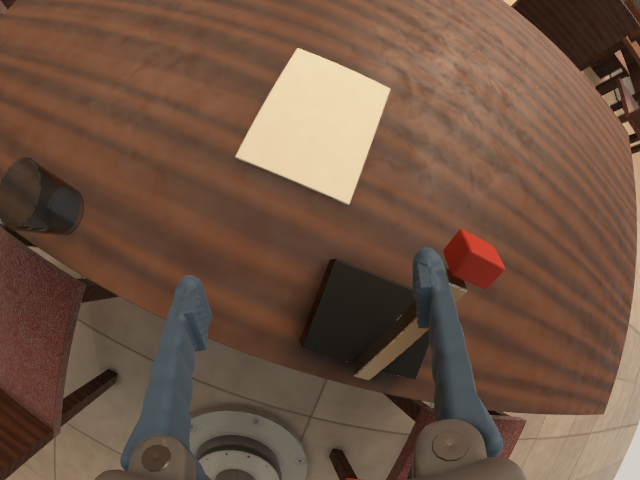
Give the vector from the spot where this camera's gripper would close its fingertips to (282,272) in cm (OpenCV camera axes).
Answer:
(-3.0, 0.5, 11.7)

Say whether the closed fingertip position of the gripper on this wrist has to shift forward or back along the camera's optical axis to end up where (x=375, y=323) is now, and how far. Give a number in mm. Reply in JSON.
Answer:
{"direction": "forward", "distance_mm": 103}

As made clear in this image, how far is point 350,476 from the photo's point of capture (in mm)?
796

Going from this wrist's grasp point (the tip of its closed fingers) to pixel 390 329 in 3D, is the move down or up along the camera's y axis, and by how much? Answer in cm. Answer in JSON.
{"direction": "down", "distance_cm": 4.7}

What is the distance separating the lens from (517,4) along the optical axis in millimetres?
769

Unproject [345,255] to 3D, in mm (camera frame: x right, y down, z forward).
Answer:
(26, 16, 306)

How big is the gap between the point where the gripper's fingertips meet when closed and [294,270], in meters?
0.12

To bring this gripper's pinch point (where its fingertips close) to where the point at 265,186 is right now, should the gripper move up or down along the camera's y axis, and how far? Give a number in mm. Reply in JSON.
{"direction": "up", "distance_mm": 82}

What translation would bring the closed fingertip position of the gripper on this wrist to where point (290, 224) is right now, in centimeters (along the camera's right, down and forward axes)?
(-2.2, -4.3, 12.4)

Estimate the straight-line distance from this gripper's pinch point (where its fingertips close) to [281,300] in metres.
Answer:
0.12

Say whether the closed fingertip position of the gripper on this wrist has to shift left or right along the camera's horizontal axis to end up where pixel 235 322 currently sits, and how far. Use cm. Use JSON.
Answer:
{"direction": "left", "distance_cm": 7.5}

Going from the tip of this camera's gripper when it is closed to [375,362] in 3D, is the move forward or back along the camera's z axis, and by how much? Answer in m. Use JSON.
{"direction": "forward", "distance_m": 0.069}

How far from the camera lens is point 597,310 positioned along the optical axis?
0.40 meters

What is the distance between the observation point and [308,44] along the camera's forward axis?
326 millimetres

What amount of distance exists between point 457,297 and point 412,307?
0.127 feet

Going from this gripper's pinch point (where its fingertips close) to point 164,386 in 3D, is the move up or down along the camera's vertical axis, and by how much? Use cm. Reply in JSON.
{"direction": "down", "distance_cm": 2.5}

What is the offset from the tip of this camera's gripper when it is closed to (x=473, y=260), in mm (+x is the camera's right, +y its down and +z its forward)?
(101, -15, -9)

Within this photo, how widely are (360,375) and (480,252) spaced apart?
0.538 feet

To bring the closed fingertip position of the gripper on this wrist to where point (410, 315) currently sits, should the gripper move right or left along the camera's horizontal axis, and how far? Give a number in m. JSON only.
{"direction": "right", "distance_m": 0.076}
